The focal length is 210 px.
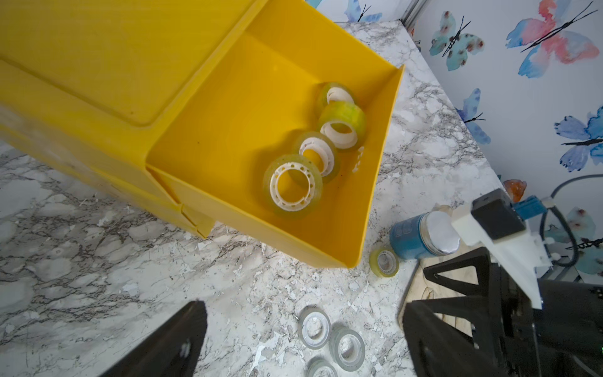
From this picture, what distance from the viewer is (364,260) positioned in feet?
1.162

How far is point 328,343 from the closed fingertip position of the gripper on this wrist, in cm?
25.8

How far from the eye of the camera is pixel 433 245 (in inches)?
11.88

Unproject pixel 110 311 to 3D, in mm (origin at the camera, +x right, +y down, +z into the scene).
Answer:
(-226, 130, 246)

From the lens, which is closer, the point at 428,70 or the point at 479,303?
the point at 479,303

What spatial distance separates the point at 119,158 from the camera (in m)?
0.101

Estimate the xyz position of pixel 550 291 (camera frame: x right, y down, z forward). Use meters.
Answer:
(0.216, 0.081, 0.184)

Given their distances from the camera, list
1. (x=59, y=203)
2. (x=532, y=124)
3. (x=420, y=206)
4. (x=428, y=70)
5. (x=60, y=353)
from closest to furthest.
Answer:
(x=60, y=353) < (x=59, y=203) < (x=420, y=206) < (x=532, y=124) < (x=428, y=70)

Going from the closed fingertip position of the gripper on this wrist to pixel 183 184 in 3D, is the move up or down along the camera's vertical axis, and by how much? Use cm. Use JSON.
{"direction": "up", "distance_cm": 5.4}

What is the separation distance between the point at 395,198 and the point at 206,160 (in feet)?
1.165

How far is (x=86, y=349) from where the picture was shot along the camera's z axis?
9.07 inches

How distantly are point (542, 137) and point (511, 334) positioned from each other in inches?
21.19

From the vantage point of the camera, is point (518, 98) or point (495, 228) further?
point (518, 98)

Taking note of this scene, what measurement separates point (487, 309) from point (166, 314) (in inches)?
13.45

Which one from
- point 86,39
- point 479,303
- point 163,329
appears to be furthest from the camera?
point 479,303

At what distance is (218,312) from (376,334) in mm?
233

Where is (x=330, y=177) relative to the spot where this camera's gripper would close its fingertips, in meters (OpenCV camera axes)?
(0.024, -0.063, 0.102)

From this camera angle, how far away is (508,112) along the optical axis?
52.4 centimetres

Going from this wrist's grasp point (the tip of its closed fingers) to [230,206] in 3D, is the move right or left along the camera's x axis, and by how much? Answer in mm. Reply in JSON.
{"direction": "left", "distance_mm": 40}

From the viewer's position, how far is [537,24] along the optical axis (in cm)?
44.7

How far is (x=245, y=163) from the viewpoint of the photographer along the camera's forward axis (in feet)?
0.600

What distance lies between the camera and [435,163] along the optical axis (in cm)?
47.5

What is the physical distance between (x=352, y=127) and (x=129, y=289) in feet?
1.023

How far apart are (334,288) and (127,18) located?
342mm

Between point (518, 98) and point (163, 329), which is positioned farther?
point (518, 98)

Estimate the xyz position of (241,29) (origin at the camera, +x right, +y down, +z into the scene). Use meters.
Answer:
(-0.040, -0.098, 0.136)

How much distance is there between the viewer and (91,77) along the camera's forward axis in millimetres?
102
